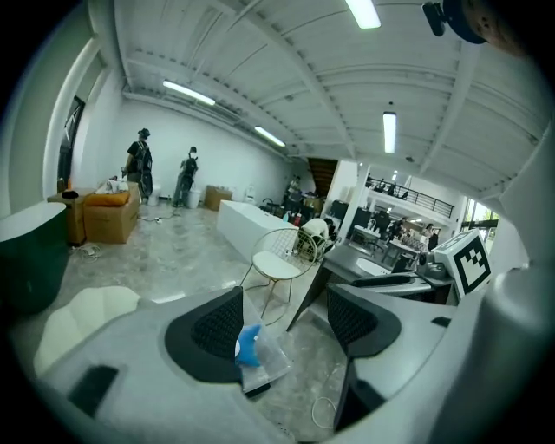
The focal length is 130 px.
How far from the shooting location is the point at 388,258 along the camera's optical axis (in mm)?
3012

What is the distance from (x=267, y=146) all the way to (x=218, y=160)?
1.839 m

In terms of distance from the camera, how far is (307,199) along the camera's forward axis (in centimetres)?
438.2

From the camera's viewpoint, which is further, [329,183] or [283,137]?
[329,183]

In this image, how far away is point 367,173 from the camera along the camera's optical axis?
3284 mm

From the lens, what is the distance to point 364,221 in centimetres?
350.8

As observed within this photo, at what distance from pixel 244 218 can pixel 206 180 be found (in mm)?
2955

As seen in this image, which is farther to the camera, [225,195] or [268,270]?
[225,195]

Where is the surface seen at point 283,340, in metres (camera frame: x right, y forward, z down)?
(0.000, 0.807, 0.901)

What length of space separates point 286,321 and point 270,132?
4.450 m

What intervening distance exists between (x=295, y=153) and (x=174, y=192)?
4329mm

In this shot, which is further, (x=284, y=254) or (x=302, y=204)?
(x=302, y=204)

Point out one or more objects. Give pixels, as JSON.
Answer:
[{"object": "blue pillow", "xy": [249, 344]}]

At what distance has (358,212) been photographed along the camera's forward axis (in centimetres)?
363.2

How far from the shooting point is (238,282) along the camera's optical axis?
4.226ft

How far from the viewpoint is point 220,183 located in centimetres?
406.4

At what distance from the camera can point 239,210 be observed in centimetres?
202.9

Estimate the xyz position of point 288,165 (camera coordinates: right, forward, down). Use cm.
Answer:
(25.1, 596.0, -276.8)
